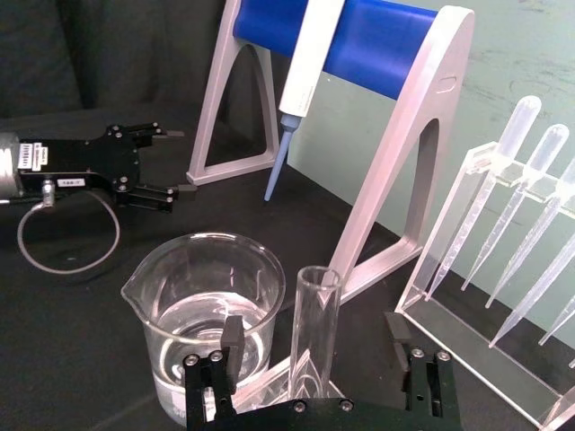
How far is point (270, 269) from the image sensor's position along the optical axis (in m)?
0.250

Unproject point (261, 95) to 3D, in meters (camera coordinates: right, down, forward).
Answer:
(-0.038, -0.183, 0.536)

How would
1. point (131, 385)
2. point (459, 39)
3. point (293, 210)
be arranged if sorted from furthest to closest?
point (293, 210), point (131, 385), point (459, 39)

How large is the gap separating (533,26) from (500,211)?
312 mm

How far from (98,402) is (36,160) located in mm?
211

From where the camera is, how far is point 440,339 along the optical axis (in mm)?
341

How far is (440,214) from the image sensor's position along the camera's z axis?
299 mm

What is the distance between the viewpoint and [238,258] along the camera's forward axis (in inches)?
10.55

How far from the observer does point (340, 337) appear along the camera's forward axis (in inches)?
13.14

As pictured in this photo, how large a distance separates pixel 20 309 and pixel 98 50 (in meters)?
0.546

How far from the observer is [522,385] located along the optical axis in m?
0.312

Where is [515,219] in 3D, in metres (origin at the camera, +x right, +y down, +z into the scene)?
(0.420, 0.006, 0.646)

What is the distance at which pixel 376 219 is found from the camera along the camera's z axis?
902 mm

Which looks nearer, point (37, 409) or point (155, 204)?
point (37, 409)

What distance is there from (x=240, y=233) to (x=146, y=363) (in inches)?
8.09

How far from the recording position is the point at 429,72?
10.33 inches

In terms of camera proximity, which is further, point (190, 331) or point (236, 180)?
point (236, 180)

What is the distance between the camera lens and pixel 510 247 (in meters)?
0.672

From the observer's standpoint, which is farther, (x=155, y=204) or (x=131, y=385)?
(x=155, y=204)

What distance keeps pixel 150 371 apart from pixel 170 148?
0.418 m

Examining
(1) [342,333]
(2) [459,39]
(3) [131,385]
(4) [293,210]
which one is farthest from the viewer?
(4) [293,210]

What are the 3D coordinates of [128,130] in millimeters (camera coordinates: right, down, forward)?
(-166, -90, 368)

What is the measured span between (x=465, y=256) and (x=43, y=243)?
744mm
